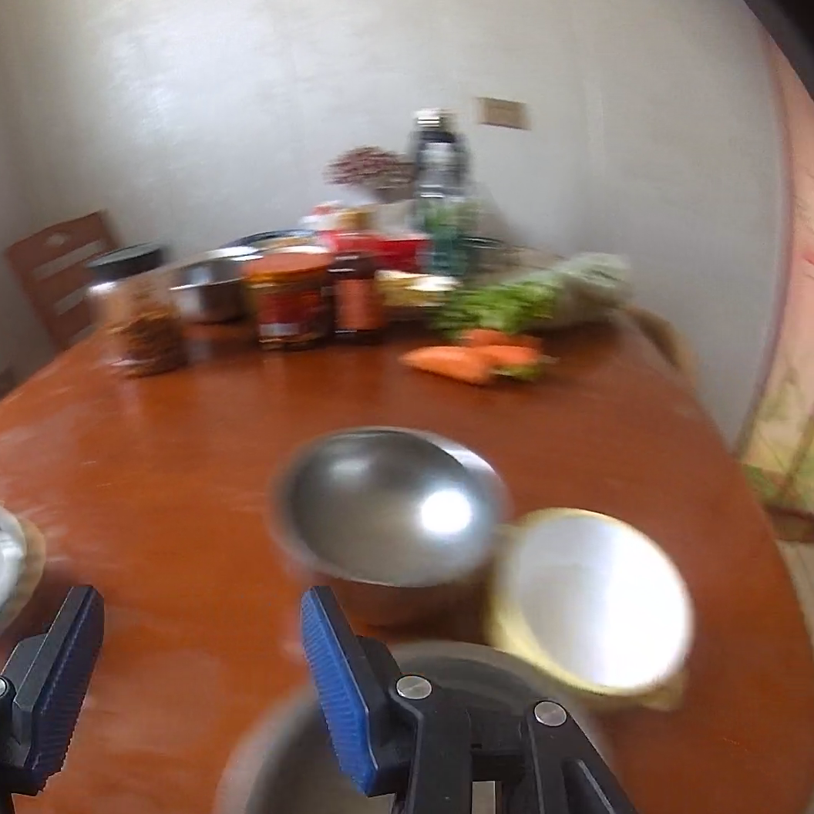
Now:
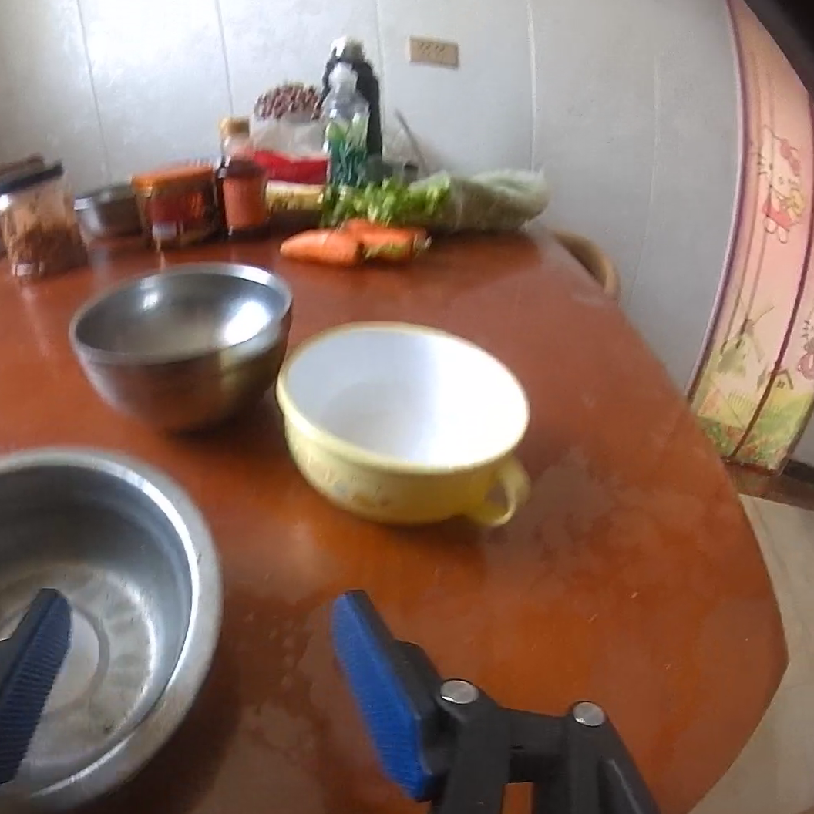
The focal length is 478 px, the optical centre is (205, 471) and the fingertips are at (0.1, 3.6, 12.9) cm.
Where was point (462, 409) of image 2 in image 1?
[631, 606]
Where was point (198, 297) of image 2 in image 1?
[393, 471]
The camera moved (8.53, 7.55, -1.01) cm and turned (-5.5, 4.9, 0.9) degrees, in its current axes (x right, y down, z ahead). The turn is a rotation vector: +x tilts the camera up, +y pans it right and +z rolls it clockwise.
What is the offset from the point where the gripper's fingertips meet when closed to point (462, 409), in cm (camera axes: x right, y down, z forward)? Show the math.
Match in image 1: (631, 606)
Lens distortion: too large to triangulate
Estimated depth ≈ 21.1 cm
Right of the camera ≈ 12.7 cm
Down from the camera ≈ -3.1 cm
From the fingertips = (right, down, depth) − fingertips = (12.7, -3.1, 21.1) − (0.1, 3.6, 12.9) = (12.6, -6.7, 8.2) cm
Would the fingertips close on that exact spot? no
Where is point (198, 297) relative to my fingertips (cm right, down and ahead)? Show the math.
Match in image 1: (393, 471)
Lens distortion: small
Corrected for the turn = (393, 471) rotated by (5.5, -4.9, -0.9) degrees = (348, 423)
Disparity in x = 348 − 198 = 150 px
Pixels from centre = 348 − 205 = 143 px
Depth = (focal length × move right − pixels from centre × move ahead) / disparity = (478 × 8.53 − 143 × (-1.01)) / 150 = (4077.34 − (-144.43)) / 150 = 4221.77 / 150 = 28.1 cm
Right of the camera ≈ -0.4 cm
Down from the camera ≈ -10.7 cm
From the fingertips = (right, down, depth) − fingertips = (-0.4, -10.7, 28.1) − (0.1, 3.6, 12.9) = (-0.5, -14.3, 15.2) cm
Would the fingertips close on that exact spot? no
